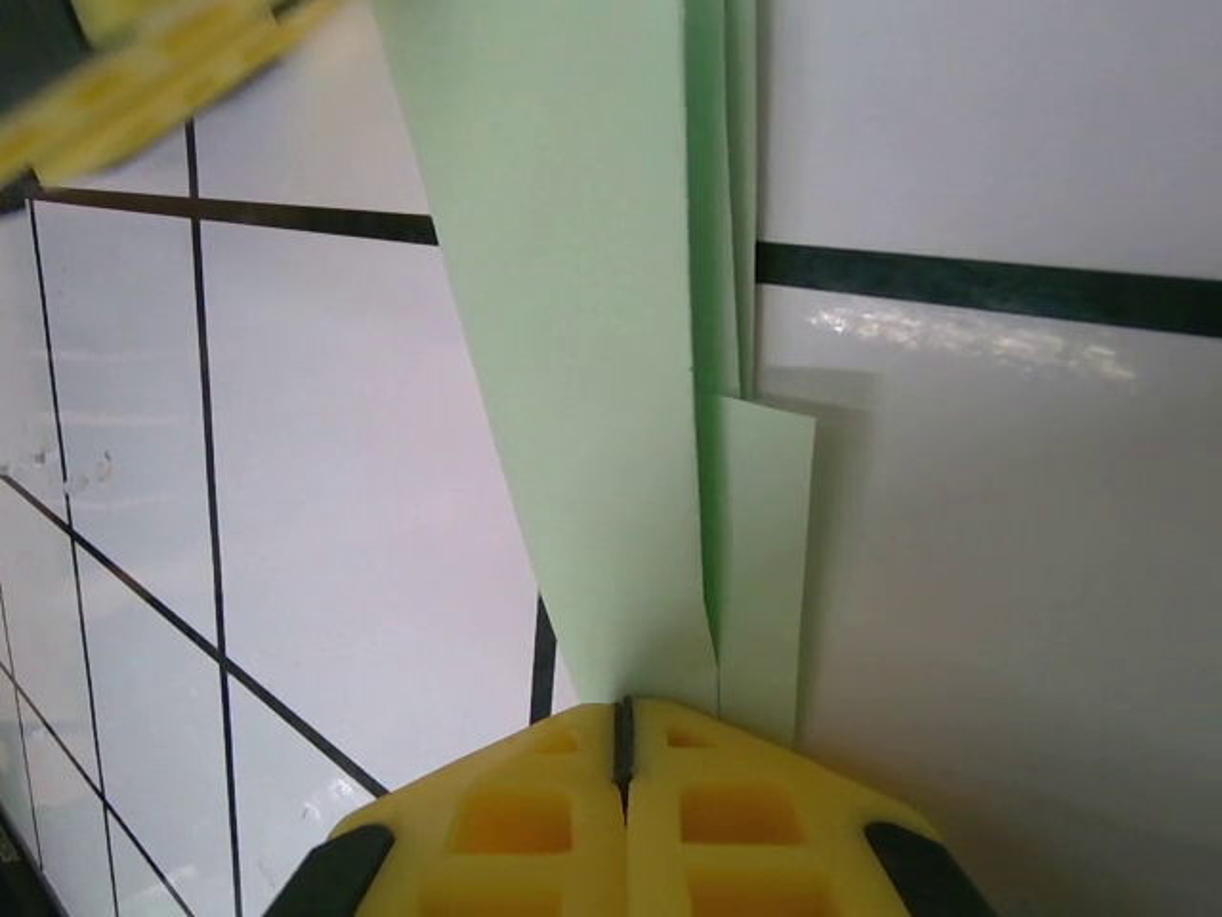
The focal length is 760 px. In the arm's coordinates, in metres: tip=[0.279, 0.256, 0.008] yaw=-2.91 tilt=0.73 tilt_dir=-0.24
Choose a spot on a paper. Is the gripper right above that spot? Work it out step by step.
Paper: pixel (573, 287)
Going straight down, the gripper lands at: (643, 733)
Error right in the picture ≈ -0.004 m
Error up in the picture ≈ 0.055 m
Picture right, in the arm's axes = (cos(yaw), sin(yaw)) = (cos(-2.91), sin(-2.91)) = (-0.973, -0.230)
Picture up, in the arm's axes = (-sin(yaw), cos(yaw)) = (0.230, -0.973)
Move = error right × picture right + error up × picture up = -0.004 × (-0.973, -0.230) + 0.055 × (0.230, -0.973) = (0.017, -0.053) m
Target = tip + move = (0.279, 0.256) + (0.017, -0.053) = (0.296, 0.203) m
Distance to move = √(0.017² + (-0.053)²) = 0.056 m
Lined up (within 0.02 m)? 0.056 ≥ 0.02, so no
